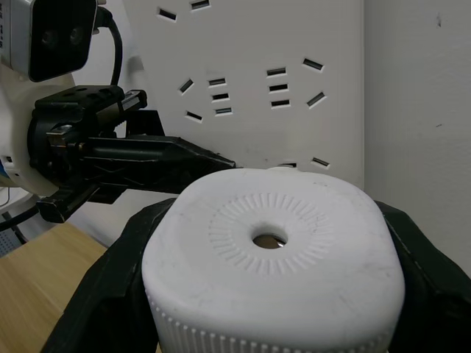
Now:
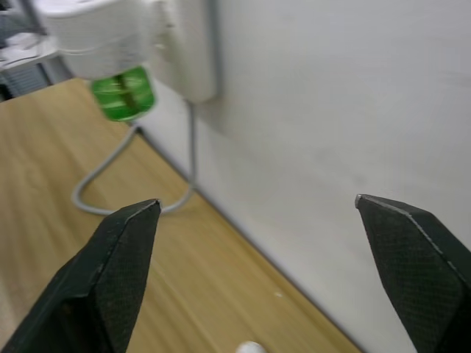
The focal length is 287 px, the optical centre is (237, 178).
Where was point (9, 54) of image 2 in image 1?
out of view
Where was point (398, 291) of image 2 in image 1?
on the gripper
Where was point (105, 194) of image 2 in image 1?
out of view
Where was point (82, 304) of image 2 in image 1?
on the gripper
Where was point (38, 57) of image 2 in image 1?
[9, 205]
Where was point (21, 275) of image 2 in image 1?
out of view
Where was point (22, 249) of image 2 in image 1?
out of view
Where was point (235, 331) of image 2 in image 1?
out of view
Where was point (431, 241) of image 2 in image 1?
on the gripper
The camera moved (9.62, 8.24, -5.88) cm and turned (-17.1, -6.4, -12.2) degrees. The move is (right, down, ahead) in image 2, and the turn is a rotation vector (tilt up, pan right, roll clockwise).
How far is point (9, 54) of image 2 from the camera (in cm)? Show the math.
Same point in image 1: out of view, so can't triangulate
Estimated depth ≈ 80.7 cm
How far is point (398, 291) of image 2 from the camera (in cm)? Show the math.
Same point in image 1: it moves with the camera, so can't triangulate
Estimated depth ≈ 7.9 cm
